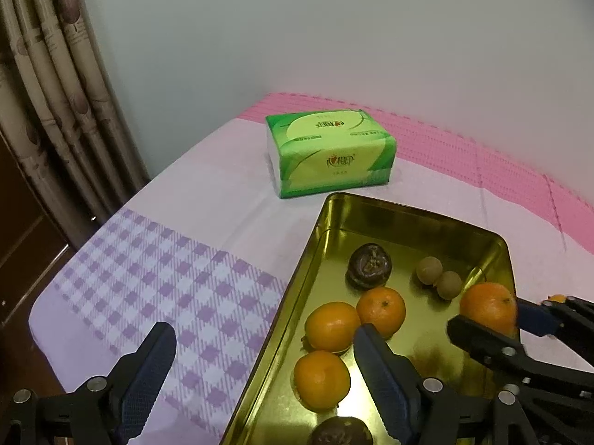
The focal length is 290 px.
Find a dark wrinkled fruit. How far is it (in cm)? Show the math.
Position in the image: (368, 269)
Edge pixels: (358, 289), (380, 246)
Apparent size = √((380 − 358)² + (289 − 246)²) = 48 px
Physical size ≈ 4.0 cm
Distance = focal length × physical size ÷ apparent size = 290 × 4.0 ÷ 48 = 24.2 cm
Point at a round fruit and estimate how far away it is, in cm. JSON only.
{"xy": [320, 374], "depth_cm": 16.2}
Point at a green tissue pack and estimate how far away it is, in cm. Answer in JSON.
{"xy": [325, 150], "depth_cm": 27.0}
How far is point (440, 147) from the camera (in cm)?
35.7
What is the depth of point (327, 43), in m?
0.397
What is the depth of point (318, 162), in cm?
27.8
